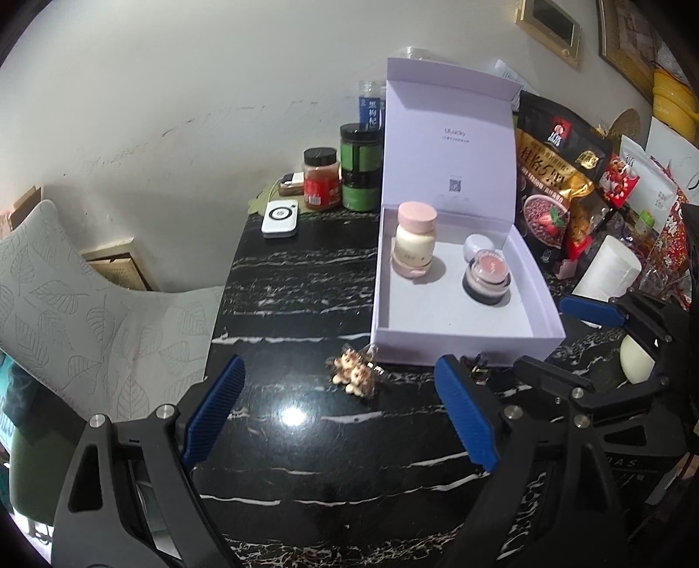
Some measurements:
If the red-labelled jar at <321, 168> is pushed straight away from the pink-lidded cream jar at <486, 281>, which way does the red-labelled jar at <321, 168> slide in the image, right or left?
left
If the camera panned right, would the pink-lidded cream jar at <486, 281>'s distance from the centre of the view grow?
no
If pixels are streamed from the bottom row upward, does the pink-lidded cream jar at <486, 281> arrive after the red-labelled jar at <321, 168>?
no
